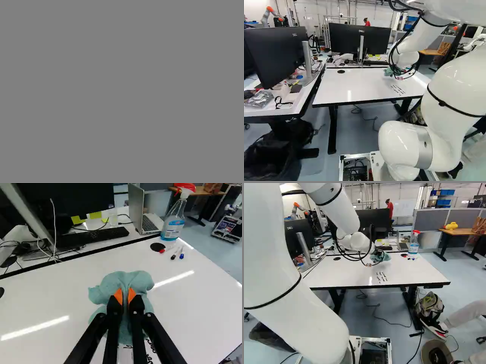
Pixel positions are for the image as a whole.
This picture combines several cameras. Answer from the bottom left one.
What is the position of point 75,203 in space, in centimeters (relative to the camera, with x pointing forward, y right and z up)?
(44.8, -24.5, 37.2)

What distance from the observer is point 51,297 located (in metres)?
0.356

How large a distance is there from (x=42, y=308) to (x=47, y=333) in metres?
0.099

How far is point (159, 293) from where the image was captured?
365 millimetres

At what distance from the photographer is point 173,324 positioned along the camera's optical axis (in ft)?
0.973

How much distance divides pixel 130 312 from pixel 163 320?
233mm

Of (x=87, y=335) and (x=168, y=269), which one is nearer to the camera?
(x=87, y=335)

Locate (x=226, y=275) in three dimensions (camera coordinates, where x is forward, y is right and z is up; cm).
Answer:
(41.4, 48.4, 0.9)

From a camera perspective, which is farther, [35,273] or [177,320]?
[35,273]

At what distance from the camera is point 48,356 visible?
0.811ft

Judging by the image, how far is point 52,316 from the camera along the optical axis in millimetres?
314

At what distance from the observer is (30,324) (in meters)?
0.299

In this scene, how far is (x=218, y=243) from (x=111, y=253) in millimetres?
2616

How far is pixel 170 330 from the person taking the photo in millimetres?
286

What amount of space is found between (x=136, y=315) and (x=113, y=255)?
1.386 ft

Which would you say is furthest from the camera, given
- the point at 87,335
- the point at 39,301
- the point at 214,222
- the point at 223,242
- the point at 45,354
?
the point at 214,222

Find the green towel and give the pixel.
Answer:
(141, 281)

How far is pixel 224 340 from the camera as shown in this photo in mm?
265
